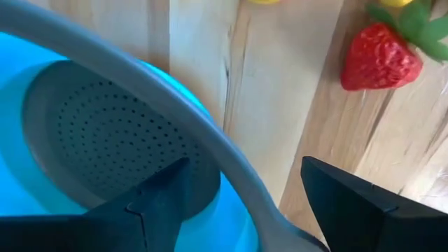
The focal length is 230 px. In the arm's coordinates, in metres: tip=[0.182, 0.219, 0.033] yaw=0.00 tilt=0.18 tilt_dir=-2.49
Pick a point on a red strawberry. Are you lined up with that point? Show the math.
Red strawberry: pixel (379, 57)
Going straight down, the gripper lands at: (254, 124)
Offset right in the image ≈ 0.053 m
Offset up in the image ≈ 0.049 m
Image right, in the arm's axes = (cos(yaw), sin(yaw)) = (cos(0.00), sin(0.00)) = (1.000, 0.000)
Image up, in the arm's axes = (-sin(yaw), cos(yaw)) = (0.000, 1.000)
Move = offset right * image right + offset up * image up = 0.053 * (1.000, 0.000) + 0.049 * (0.000, 1.000) = (0.053, 0.049) m
Target = tip + move = (0.182, 0.219) + (0.053, 0.049) = (0.235, 0.268) m
Distance to move = sqrt(0.053^2 + 0.049^2) = 0.072 m
Lined up (within 0.02 m)? 0.072 >= 0.02, so no
